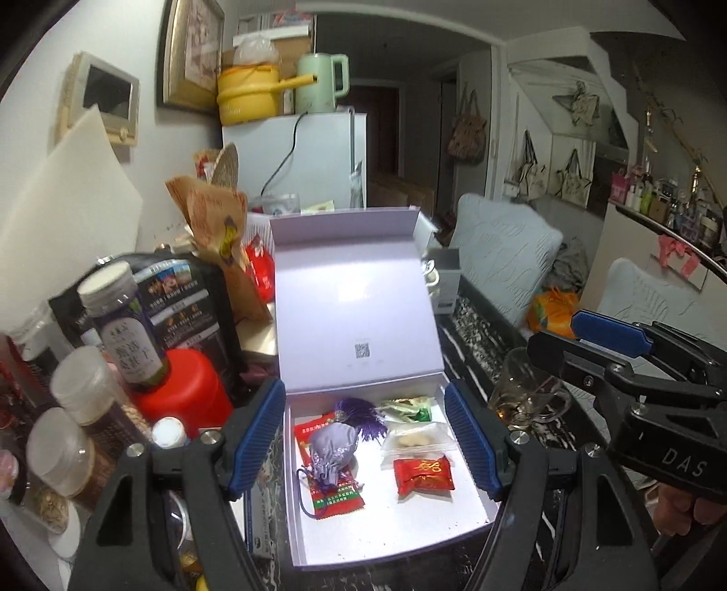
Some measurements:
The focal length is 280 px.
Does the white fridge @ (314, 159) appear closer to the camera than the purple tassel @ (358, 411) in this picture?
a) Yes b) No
b

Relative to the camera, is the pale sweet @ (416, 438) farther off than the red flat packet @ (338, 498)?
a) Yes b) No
a

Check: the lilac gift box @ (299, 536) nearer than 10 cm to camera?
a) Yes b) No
b

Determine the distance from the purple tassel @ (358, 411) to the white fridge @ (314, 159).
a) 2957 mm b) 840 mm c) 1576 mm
b

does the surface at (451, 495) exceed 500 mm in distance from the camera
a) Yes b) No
b

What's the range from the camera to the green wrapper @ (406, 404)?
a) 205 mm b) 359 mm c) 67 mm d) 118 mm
b

